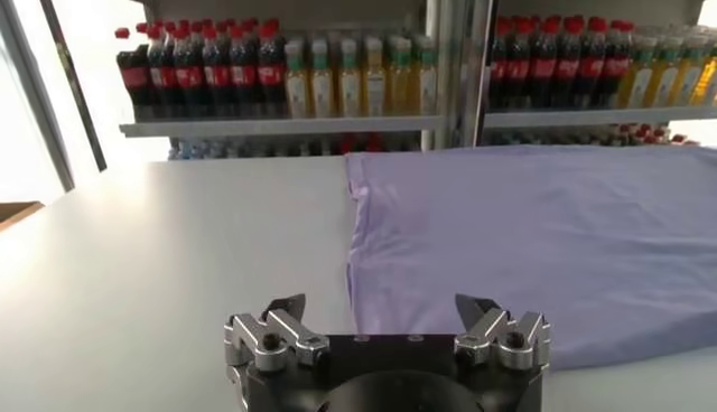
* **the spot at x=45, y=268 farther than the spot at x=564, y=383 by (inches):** 3.7
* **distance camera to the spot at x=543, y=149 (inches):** 21.2
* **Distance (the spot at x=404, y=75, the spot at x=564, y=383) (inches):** 36.8
